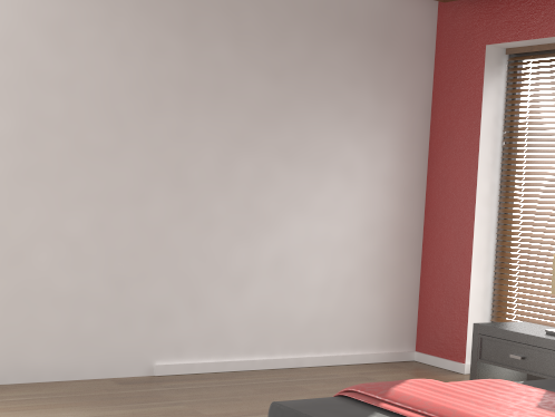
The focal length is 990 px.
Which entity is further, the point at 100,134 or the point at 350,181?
the point at 350,181

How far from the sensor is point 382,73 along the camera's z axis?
6399 mm

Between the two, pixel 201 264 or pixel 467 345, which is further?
pixel 467 345

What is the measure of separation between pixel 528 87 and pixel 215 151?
6.71 feet

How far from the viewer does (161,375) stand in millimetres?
5664

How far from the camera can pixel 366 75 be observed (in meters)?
6.33

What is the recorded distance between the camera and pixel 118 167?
5.49 meters

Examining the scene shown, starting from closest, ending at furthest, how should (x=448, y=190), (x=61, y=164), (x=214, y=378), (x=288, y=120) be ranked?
(x=61, y=164), (x=214, y=378), (x=288, y=120), (x=448, y=190)

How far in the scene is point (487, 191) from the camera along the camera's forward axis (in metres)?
6.27

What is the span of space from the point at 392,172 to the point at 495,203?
70 cm

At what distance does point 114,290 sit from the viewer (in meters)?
5.51

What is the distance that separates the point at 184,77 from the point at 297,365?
74.3 inches

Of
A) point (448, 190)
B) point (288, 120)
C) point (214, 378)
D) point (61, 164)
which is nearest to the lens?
point (61, 164)

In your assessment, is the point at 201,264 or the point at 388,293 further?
the point at 388,293

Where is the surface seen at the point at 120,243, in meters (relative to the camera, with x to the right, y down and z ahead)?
(-0.85, 0.19, 5.52)

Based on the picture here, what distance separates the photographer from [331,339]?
6.29 m

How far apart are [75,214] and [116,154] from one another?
0.39 metres

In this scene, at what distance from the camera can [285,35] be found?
6.00m

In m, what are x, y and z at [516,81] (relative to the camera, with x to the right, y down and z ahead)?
(1.54, -0.82, 6.26)

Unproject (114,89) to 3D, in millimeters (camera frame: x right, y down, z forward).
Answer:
(-880, -645, 5454)

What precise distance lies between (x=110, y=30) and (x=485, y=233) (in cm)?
264

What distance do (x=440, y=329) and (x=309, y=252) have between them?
1.05 m

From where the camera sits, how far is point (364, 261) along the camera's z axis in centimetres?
640
